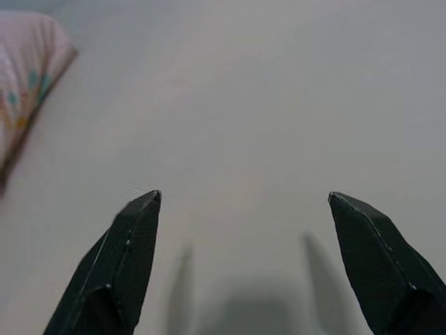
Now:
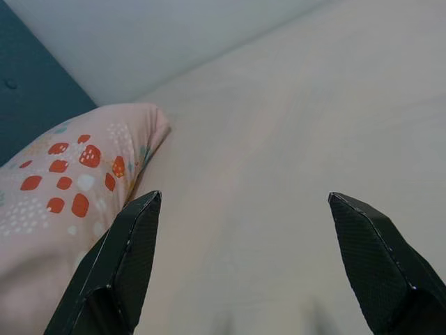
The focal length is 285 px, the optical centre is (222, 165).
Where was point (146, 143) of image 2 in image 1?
[39, 68]
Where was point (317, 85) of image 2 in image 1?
out of view
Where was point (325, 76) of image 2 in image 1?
out of view
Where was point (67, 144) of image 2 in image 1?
out of view
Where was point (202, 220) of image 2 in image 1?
[106, 162]
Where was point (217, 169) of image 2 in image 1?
[130, 97]
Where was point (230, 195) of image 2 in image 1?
[143, 129]
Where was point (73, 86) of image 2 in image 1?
out of view
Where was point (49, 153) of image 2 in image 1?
out of view
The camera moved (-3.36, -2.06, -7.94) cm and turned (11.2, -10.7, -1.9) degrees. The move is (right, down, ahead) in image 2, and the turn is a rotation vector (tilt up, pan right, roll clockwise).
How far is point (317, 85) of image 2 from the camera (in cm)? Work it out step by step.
Match in image 1: out of view, so can't triangulate
Estimated depth: about 45.2 cm
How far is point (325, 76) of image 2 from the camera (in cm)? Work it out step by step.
Match in image 1: out of view, so can't triangulate
Estimated depth: about 45.8 cm
